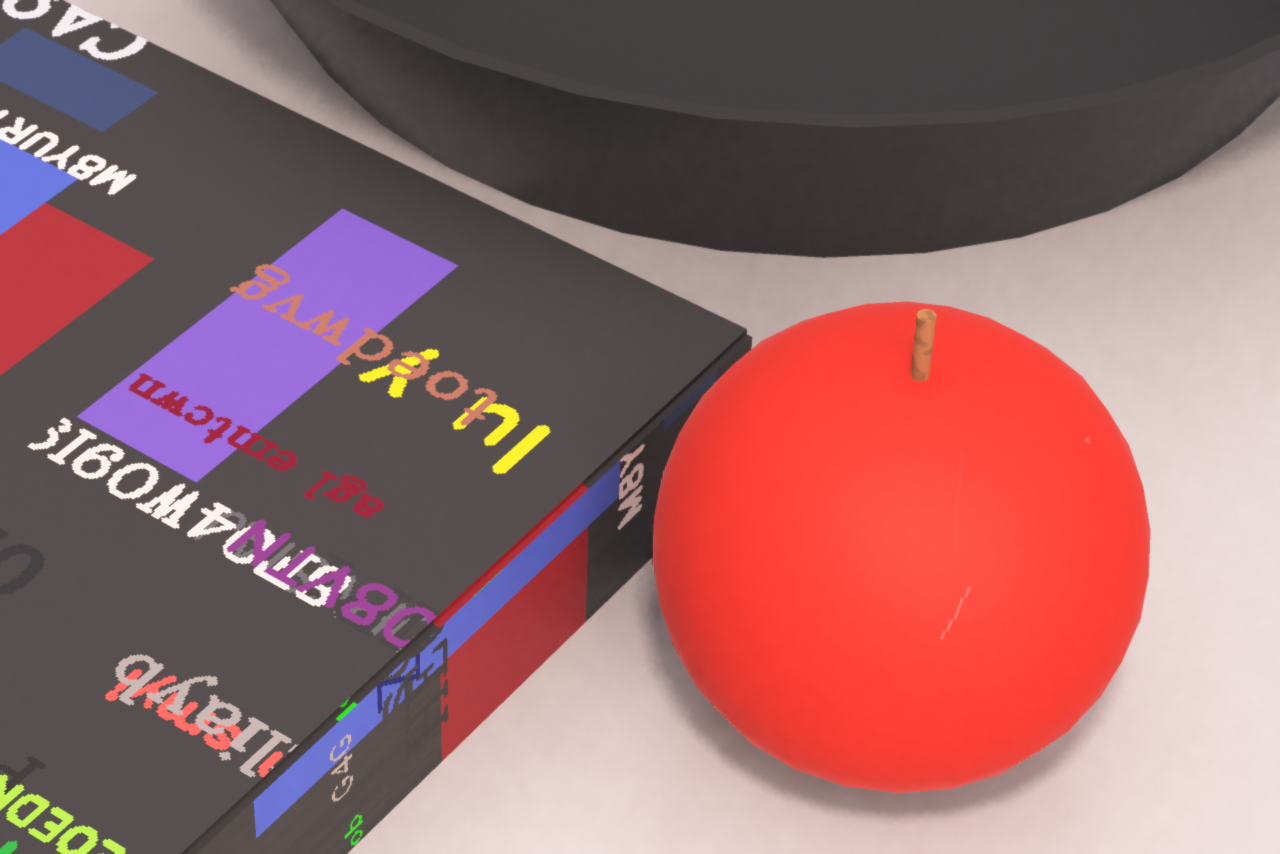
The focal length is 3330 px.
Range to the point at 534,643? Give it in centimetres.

47.0 centimetres.

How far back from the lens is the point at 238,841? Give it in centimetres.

42.1 centimetres.

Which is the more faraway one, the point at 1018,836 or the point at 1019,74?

The point at 1019,74.

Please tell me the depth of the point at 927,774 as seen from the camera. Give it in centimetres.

43.6 centimetres.

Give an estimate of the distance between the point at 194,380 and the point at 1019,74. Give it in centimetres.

17.2 centimetres.

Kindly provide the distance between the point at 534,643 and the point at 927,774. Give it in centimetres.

6.5 centimetres.

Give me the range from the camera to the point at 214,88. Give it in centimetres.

52.7 centimetres.

